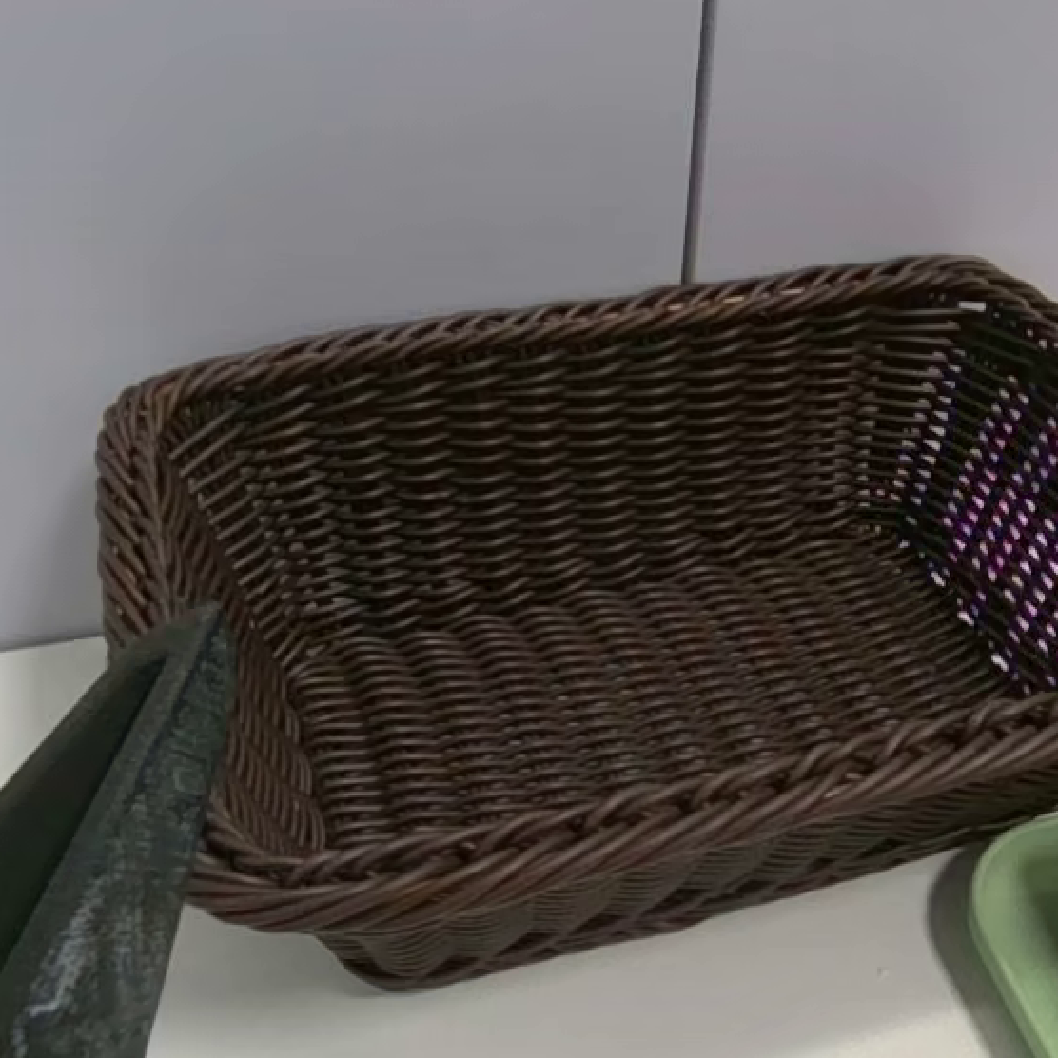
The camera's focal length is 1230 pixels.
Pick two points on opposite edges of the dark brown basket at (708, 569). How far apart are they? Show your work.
Actual size: about 19.2 cm
Edge pixels: (647, 292), (791, 895)
Size in pixels = sqrt((791 - 647)^2 + (895 - 292)^2) = 620 px
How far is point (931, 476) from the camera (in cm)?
43.4
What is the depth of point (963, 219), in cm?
40.1
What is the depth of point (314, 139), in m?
0.330
